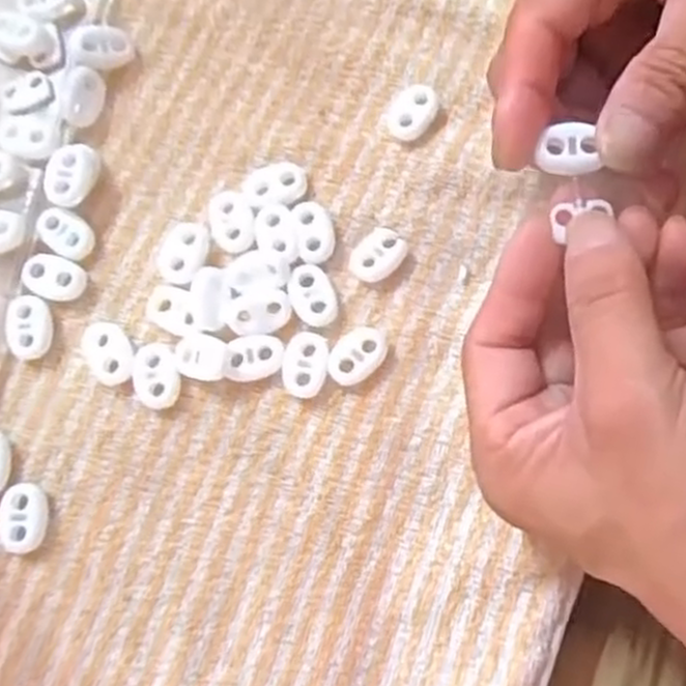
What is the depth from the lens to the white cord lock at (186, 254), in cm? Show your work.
Edges: (183, 222), (183, 285)
Real span across the line of sight ~ 2.3 cm
Span in the image = 285 - 222 = 63 px
Focal length ~ 810 px
Depth = focal length * real span / span in the image = 810 * 2.3 / 63 = 29.6 cm
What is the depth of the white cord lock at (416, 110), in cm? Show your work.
Edges: (411, 84), (411, 144)
Real span across the line of sight ~ 2.2 cm
Span in the image = 144 - 84 = 60 px
Depth = focal length * real span / span in the image = 810 * 2.2 / 60 = 29.7 cm
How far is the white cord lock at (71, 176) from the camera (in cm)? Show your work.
Edges: (72, 144), (71, 209)
Real span across the line of sight ~ 2.4 cm
Span in the image = sqrt((72 - 71)**2 + (209 - 144)**2) = 65 px
Depth = focal length * real span / span in the image = 810 * 2.4 / 65 = 29.9 cm
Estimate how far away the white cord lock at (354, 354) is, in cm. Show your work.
Edges: (328, 355), (387, 355)
Real span across the line of sight ~ 2.0 cm
Span in the image = 387 - 328 = 59 px
Depth = focal length * real span / span in the image = 810 * 2.0 / 59 = 27.5 cm
